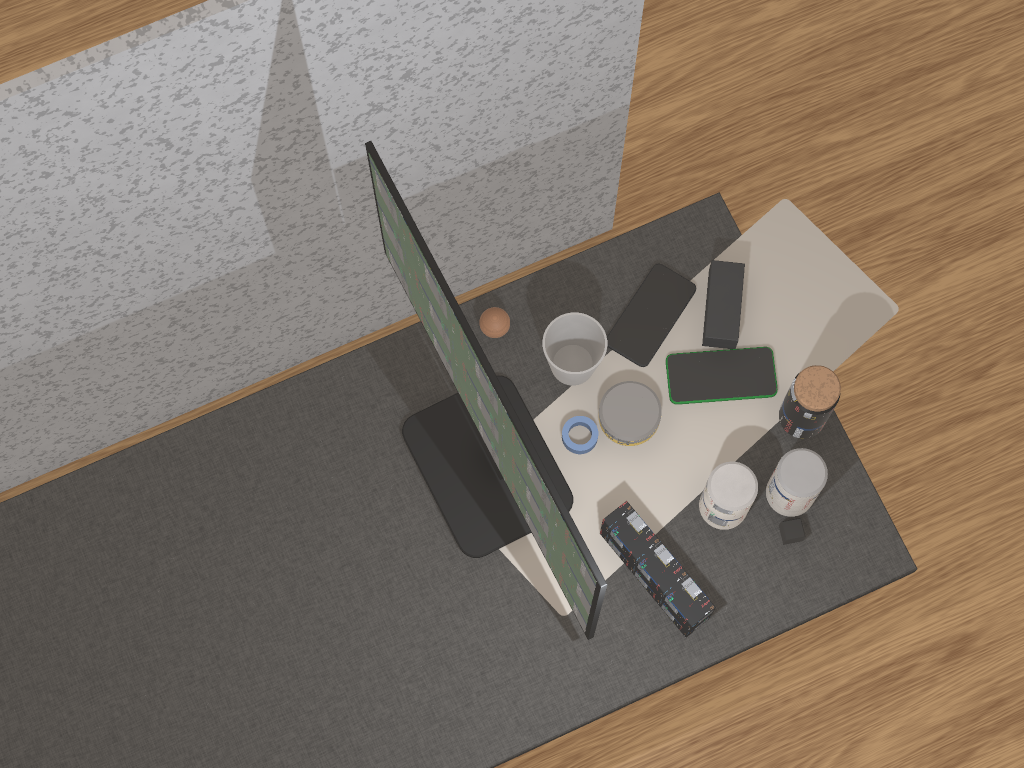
what is distance of the cube at (792, 531) to the camera
Answer:
2.55 meters
distance from the can at (728, 495) to the cup at (574, 347)?
Answer:
0.33 meters
Looking from the camera, how much further away is the spot at (851, 167) than the box at (656, 569)?
Answer:
1.14 meters
How far from the cube at (792, 531) is the box at (656, 569)?
Answer:
0.21 meters
How far back from the lens is the can at (728, 495)?
Answer:
2.47 meters
What's the z-distance of the cup at (574, 347) from the camera?
Answer:
2.65 meters
